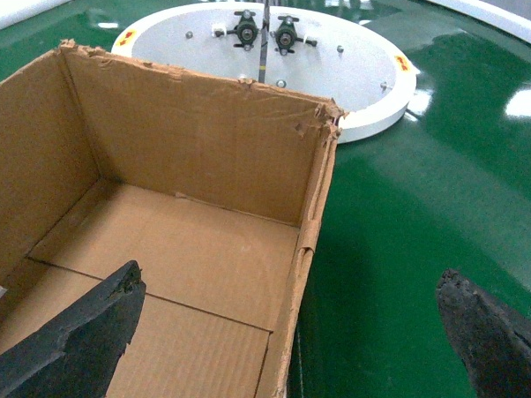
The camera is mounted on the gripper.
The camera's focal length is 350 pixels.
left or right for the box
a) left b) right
a)

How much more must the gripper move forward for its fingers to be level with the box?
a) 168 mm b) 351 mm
b)

